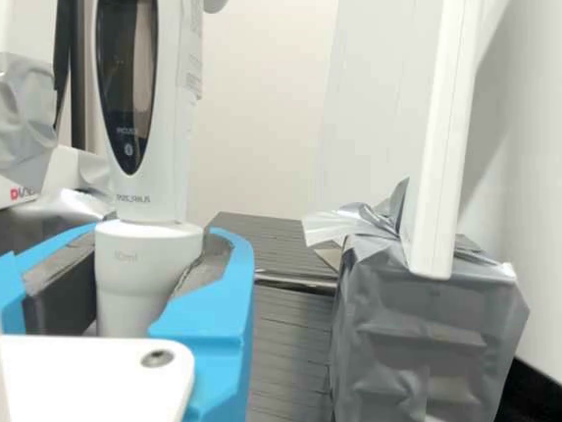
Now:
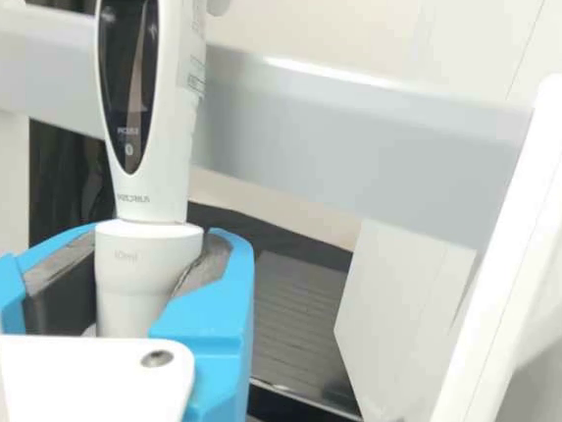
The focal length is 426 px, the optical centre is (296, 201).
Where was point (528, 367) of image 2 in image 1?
[488, 50]
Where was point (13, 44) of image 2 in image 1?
out of view
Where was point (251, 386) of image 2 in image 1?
hidden
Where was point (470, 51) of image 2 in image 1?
out of view
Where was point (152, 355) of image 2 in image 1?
on the gripper
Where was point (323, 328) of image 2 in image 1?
[290, 246]
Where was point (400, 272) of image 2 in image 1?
[366, 107]
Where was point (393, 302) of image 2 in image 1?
[364, 135]
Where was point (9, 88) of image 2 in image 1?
out of view
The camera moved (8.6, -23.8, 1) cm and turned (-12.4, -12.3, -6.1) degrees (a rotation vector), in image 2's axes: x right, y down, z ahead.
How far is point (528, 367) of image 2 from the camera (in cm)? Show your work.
Match in image 1: (488, 50)
Lens distortion: small
With the camera's turn undone = (488, 50) rotated by (12.4, 12.3, 6.1) degrees = (670, -64)
Parallax in y = -64 - 367 = -431 px
Pixels from centre = -64 - 201 = -265 px
Depth = (focal length · move down - pixels from centre · move ahead) / parallax = (426 · (-23.8) - (-265) · 1) / (-431) = (-10138.8 - (-265)) / (-431) = -9873.8 / (-431) = 22.9 cm
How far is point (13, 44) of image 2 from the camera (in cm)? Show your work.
Match in image 1: out of view, so can't triangulate
Depth ≈ 21.2 cm
